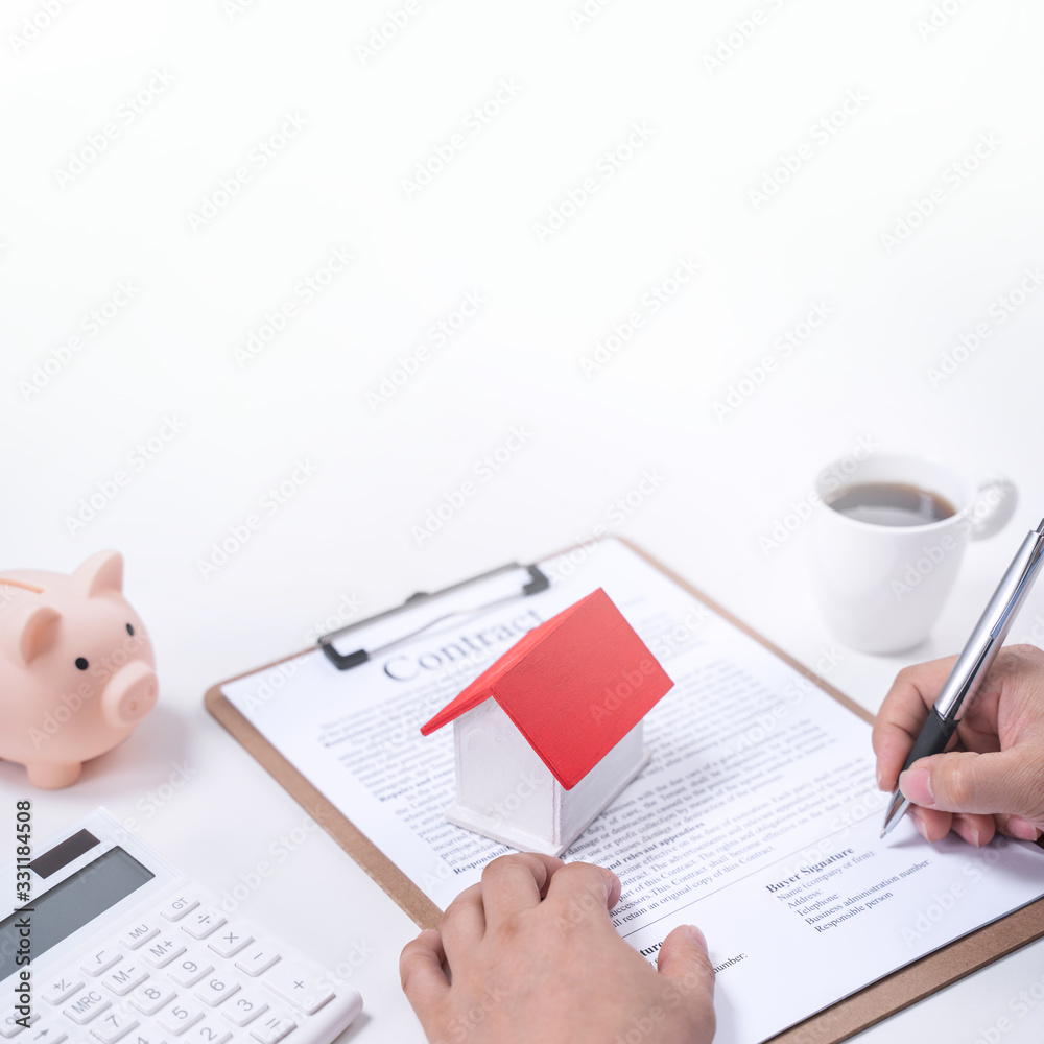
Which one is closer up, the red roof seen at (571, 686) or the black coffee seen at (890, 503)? The red roof
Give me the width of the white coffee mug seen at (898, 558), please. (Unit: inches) 2.8 in
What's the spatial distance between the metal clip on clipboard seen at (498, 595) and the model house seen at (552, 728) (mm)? 166 mm
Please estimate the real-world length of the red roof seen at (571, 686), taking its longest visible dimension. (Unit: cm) 8.6 cm
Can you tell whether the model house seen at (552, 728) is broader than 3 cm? Yes
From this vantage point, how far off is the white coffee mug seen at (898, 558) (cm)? 71.5 cm
